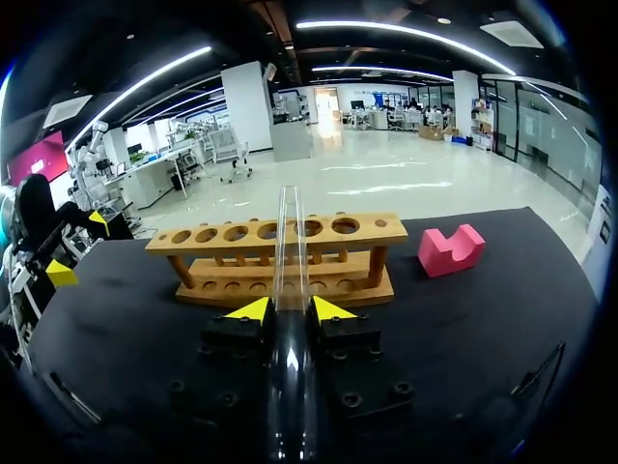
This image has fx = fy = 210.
Prompt: How far back from the spot at [379, 243] is the pink block at [451, 249] along the optical axis (cm)?
Response: 3 cm

Prompt: How far back from the test tube at [288, 253] is the wooden rack at [223, 235] along the optical axis (cm)?
Response: 4 cm

Prompt: How far back from the spot at [184, 76] is the spot at [351, 109] along the optical axis (cm)?
Response: 191 cm

Prompt: How far back from the spot at [341, 314] is the spot at [291, 148] along the optical axis (cm)?
Response: 351 cm

Prompt: Would the spot at [189, 89] be more than 220 cm from the camera in this shot?
Response: yes

